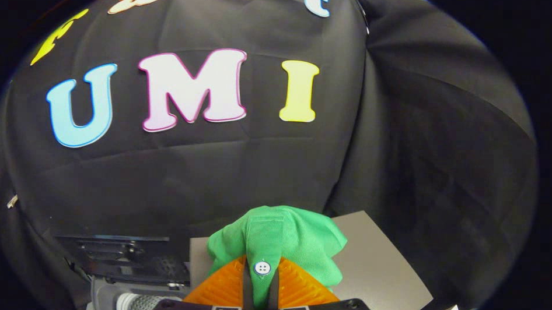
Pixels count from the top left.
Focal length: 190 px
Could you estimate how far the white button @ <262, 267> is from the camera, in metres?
0.100m

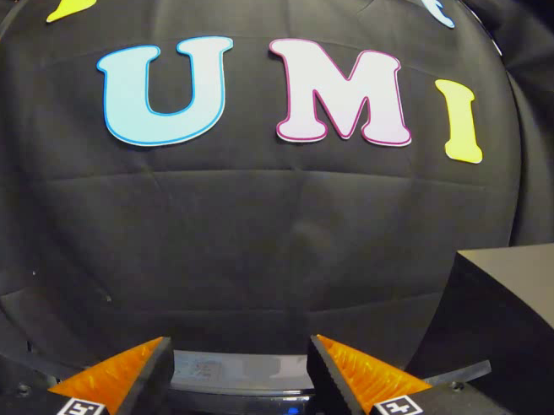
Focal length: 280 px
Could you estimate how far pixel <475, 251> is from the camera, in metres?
0.235m

